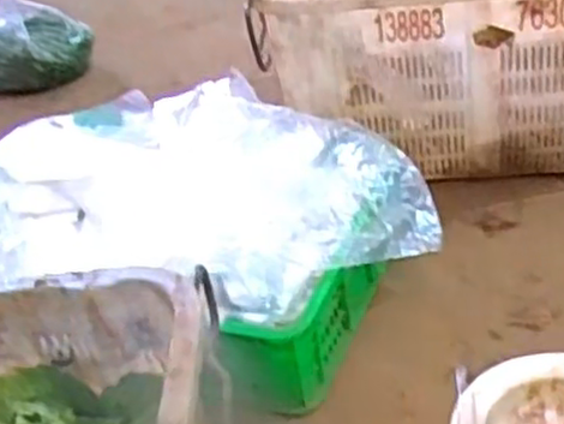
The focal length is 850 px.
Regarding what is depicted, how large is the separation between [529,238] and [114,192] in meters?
0.60

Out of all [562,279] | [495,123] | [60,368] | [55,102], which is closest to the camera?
[60,368]

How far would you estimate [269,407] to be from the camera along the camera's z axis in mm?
1038

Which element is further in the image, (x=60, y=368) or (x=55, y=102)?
(x=55, y=102)

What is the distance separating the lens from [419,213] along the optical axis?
115.1cm

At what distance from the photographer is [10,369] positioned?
81.7 centimetres

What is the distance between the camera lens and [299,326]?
3.310 feet

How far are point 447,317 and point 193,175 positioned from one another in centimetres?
40.2

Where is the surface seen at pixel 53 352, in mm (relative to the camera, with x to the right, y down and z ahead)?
(-212, 131, 806)

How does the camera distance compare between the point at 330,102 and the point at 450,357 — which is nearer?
the point at 450,357

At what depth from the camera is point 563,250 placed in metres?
1.15

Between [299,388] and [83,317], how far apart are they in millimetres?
350

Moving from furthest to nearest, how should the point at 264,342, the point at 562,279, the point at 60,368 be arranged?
the point at 562,279, the point at 264,342, the point at 60,368

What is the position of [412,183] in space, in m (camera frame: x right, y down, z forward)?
(0.181, -0.040, 1.165)

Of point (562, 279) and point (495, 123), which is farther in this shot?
point (495, 123)

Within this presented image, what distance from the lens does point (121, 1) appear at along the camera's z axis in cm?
215.7

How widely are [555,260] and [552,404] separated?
1.877ft

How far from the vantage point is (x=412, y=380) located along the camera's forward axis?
3.469 ft

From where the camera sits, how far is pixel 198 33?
192.3 cm

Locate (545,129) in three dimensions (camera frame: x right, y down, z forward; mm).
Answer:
(404, -127, 1274)

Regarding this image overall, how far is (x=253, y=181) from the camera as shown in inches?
45.16

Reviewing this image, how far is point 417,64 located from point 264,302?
46.2 cm

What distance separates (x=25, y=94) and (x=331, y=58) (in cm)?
87.1
